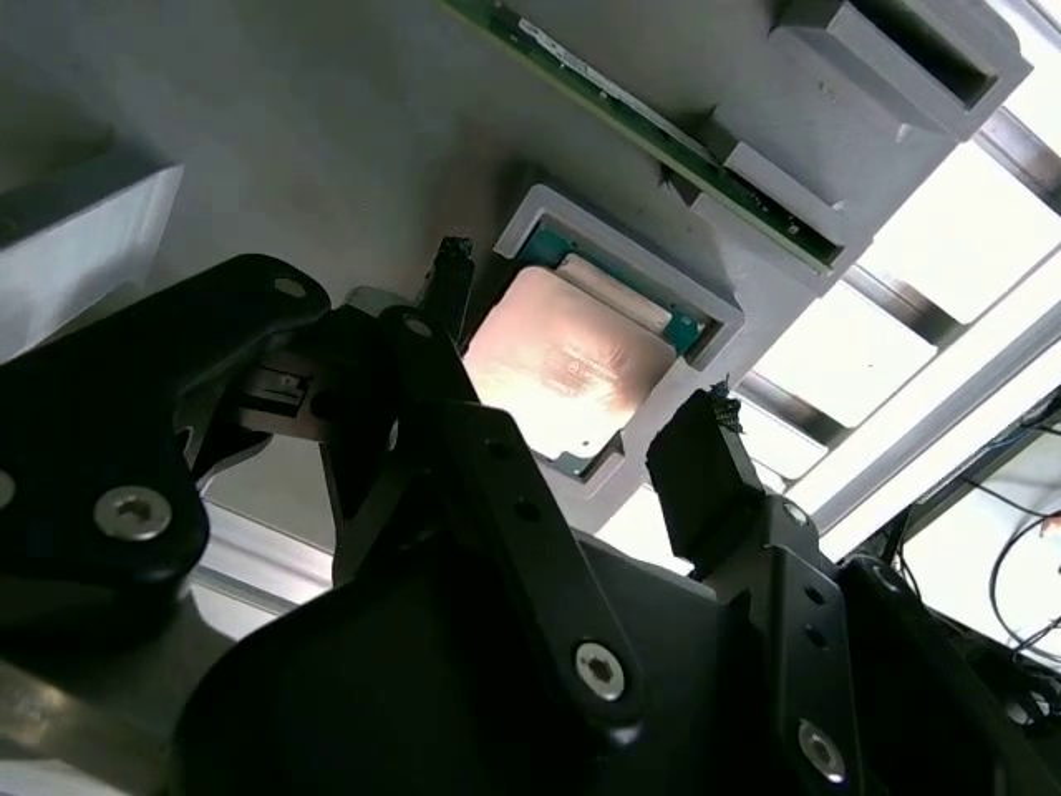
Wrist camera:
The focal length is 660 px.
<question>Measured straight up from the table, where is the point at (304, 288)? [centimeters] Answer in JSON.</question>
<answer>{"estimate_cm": 5}</answer>
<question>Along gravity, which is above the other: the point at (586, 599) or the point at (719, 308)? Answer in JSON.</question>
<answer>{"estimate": "point at (586, 599)"}</answer>
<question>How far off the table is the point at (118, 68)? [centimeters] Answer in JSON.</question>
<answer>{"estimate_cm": 0}</answer>
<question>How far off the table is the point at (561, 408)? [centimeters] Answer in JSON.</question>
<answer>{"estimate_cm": 2}</answer>
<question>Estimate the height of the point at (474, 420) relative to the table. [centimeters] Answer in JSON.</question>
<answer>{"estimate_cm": 8}</answer>
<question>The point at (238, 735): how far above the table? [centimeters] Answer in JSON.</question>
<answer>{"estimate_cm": 12}</answer>
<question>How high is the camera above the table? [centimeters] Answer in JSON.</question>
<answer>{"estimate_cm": 15}</answer>
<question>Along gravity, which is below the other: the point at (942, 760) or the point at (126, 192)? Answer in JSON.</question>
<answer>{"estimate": "point at (126, 192)"}</answer>
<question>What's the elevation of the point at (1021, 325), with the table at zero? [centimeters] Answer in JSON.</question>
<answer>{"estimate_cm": 0}</answer>
